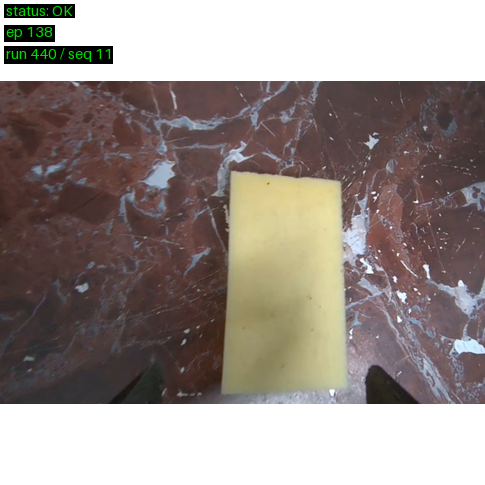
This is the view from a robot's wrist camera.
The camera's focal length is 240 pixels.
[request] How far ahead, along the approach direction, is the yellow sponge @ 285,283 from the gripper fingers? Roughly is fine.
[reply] About 0.05 meters
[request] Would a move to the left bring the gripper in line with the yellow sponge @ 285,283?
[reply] No
